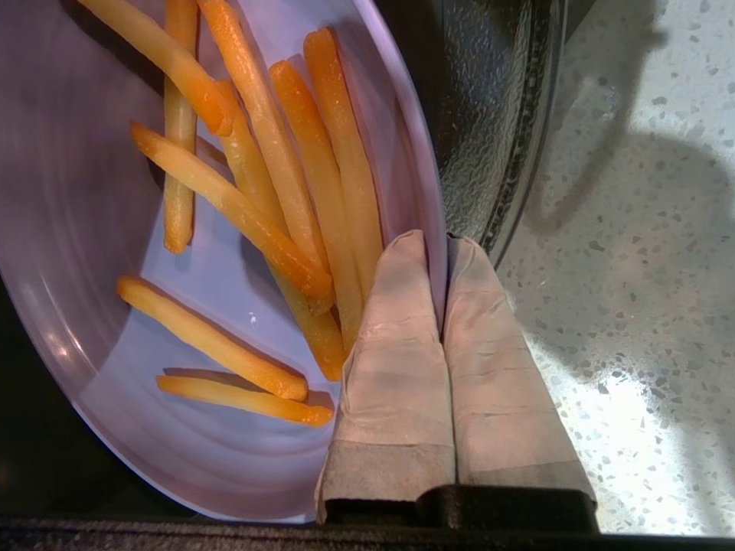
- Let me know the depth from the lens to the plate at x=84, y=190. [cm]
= 20.8
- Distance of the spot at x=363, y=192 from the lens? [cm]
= 14.5
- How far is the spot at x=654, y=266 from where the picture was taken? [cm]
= 17.2
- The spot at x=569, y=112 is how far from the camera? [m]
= 0.172
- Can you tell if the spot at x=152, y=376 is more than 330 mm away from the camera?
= No
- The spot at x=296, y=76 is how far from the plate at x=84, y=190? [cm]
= 11.3
